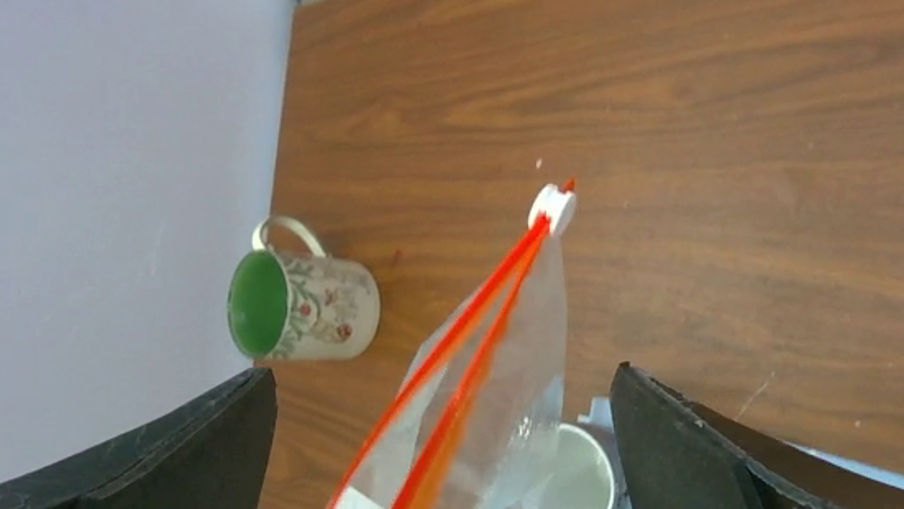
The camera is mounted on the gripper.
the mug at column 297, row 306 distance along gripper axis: 0.276 meters
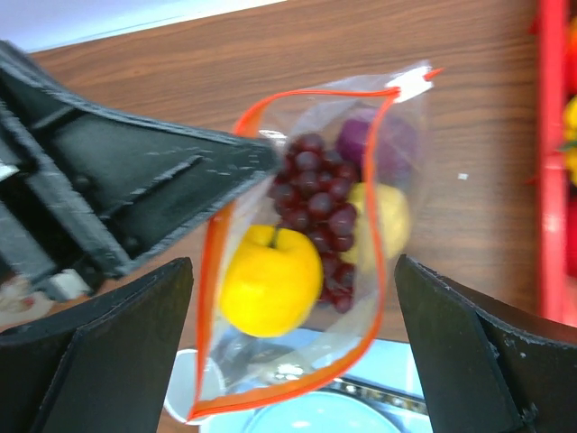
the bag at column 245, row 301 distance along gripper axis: 0.017 meters
